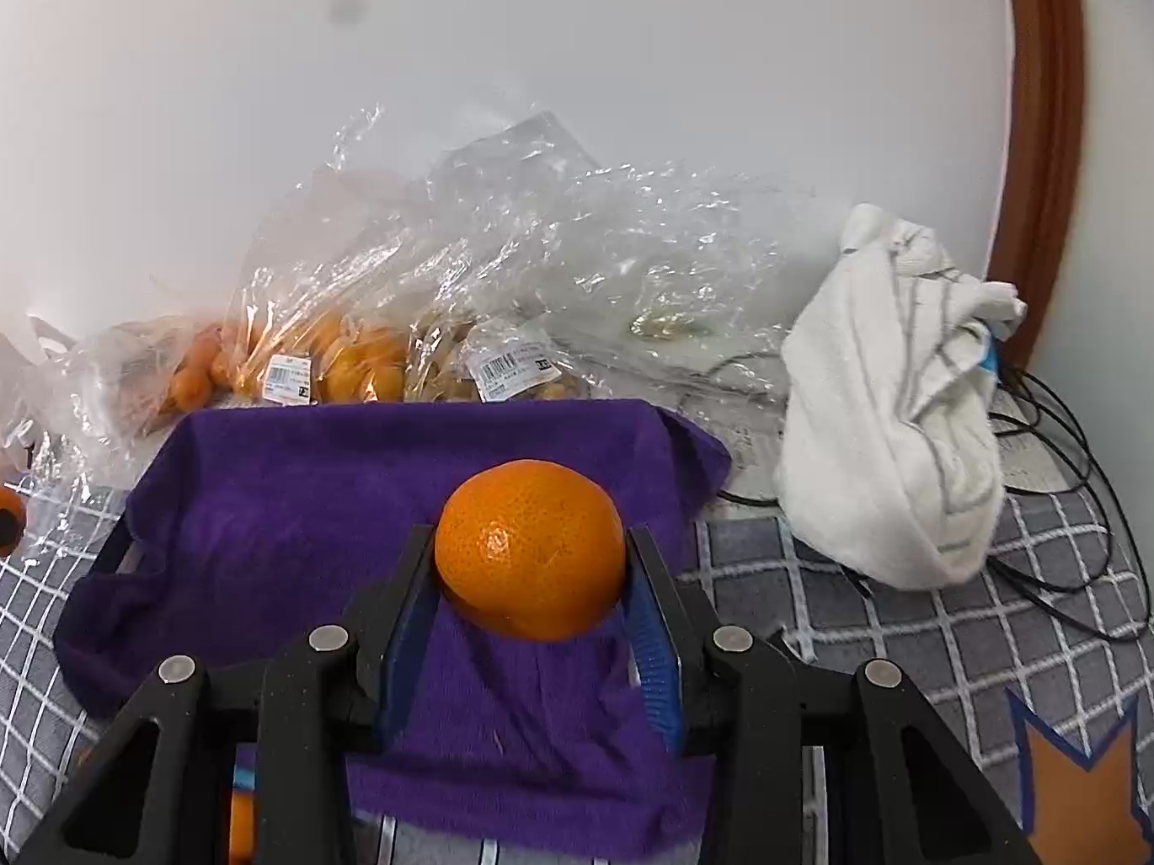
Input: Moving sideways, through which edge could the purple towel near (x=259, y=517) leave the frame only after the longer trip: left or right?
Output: right
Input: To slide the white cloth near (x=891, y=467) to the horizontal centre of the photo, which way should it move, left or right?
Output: left
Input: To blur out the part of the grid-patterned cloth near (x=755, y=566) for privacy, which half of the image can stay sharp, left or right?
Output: left
